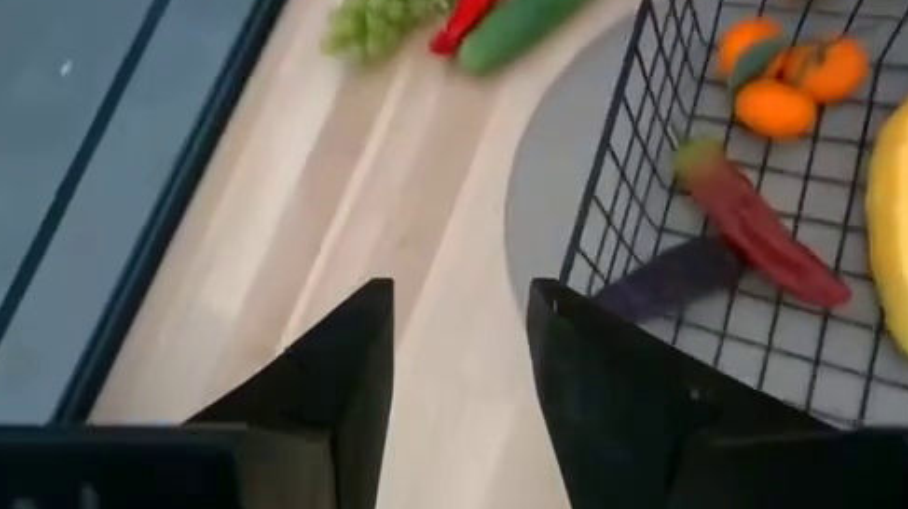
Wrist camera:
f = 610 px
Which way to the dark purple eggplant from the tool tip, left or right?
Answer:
Right.
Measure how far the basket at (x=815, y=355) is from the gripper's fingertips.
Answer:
Roughly 359 mm.
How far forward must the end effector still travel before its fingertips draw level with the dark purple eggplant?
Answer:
Roughly 228 mm.
